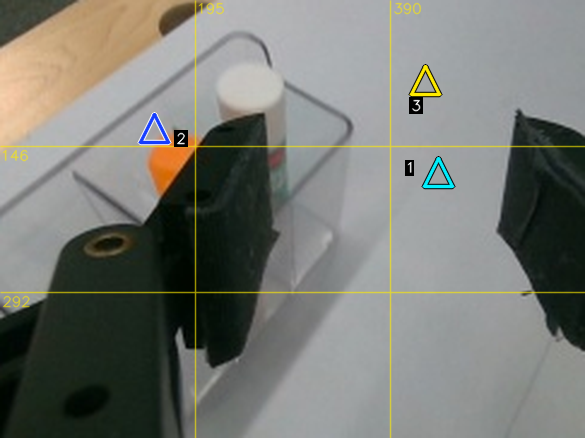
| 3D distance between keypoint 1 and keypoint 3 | 7.5 centimetres |
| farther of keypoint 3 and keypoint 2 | keypoint 3 |
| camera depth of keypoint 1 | 29.6 centimetres |
